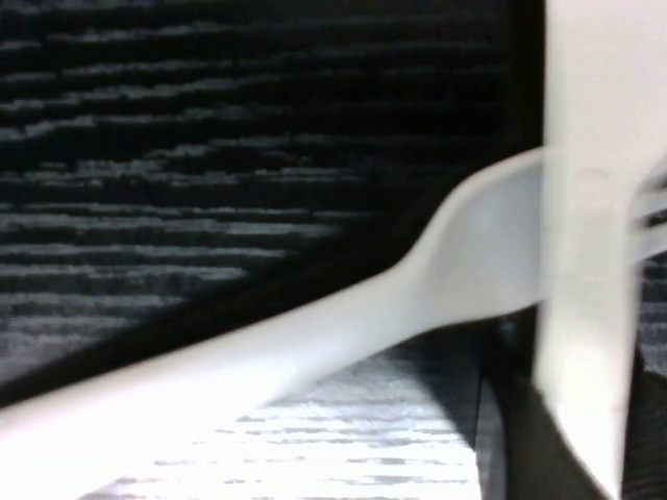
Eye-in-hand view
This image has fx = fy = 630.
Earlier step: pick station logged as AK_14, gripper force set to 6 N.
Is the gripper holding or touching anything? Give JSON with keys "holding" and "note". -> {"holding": "unclear", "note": "no grip on an object can be made out for certain in this blurry close-up"}
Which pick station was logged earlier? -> The pick station was logged as AK_14.
Does the gap between the lens and the spot at pixel x=589, y=208 exceed 70 millimetres? -> yep
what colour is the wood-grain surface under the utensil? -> It's black with lighter grey grain lines.
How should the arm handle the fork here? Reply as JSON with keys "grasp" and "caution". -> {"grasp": "pinch lightly across the handle", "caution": "a long flat piece crosses over the head, so clear that first or lift slowly"}
distance from camera to pixel x=290, y=127 (mm)? Just the number. -> 107
